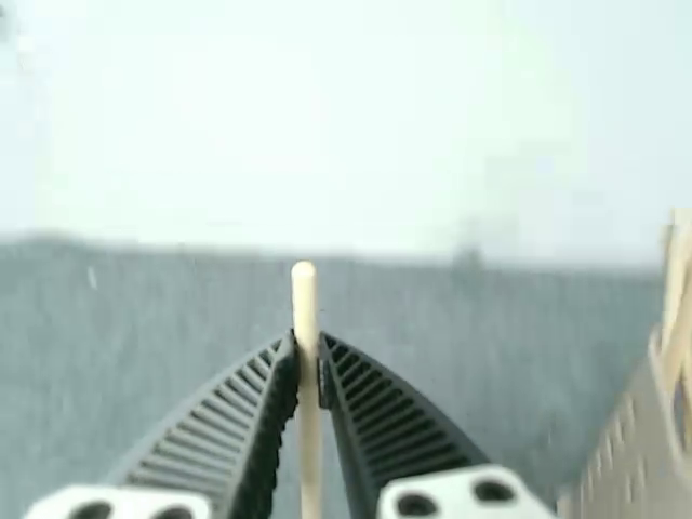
Input: Which one is less deep in the scene, point (548, 79) or point (508, 215)? Use a full sentence.
Output: Between point (548, 79) and point (508, 215), the lens is nearest to point (548, 79).
Input: Is the distance from the camera to point (27, 318) greater than the distance to point (613, 58)?
Output: yep
Input: What's the distance from my viewpoint to point (497, 210) (metres)? Tell me briefly.
Output: Point (497, 210) sits 0.433 m from the camera.
Input: What's the z-distance of point (555, 285) from the camera (metres)? Tell me briefly.
Output: The image puts point (555, 285) at a depth of 0.432 m.
Input: Point (340, 162) — depth (metres)? Tell me briefly.
Output: From the lens, point (340, 162) is about 0.423 m away.
Input: Tell me how far it is between point (27, 318) and point (613, 58). (Unit: metres) Tell me briefly.
Output: From point (27, 318) to point (613, 58) it is 0.527 m.
